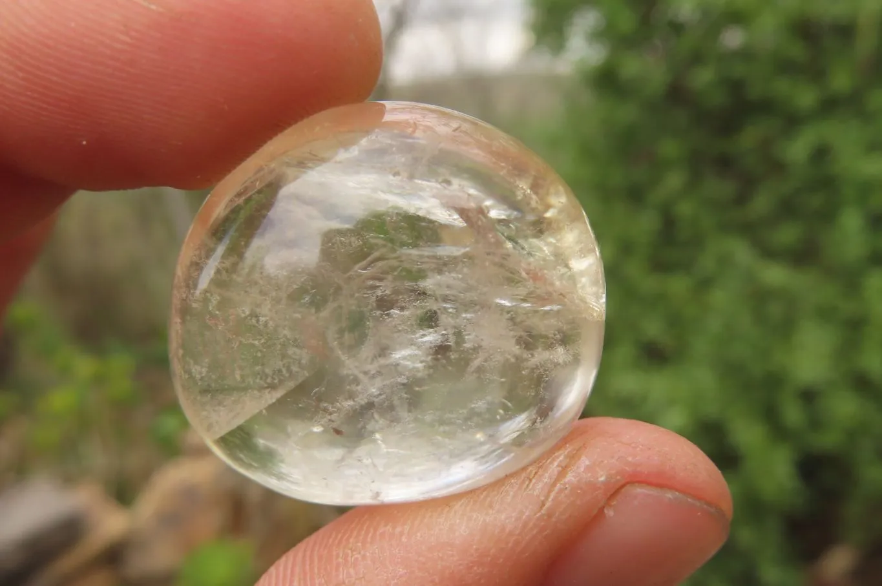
Tell me the distance between the camera and the clear quartz palm stone.
Options: 10.7 cm | 4.3 cm | 16.8 cm | 6.8 cm
Answer: 6.8 cm
Report the depth value at the surface at (x=400, y=313).
Options: 3.4 cm | 6.8 cm
Answer: 6.8 cm
is the surface at (x=445, y=154) further away than 9 cm from cam
Options: Yes | No
Answer: No
The surface at (x=432, y=355) — depth?
Options: 2.7 cm | 6.8 cm | 4.3 cm | 1.7 cm
Answer: 6.8 cm
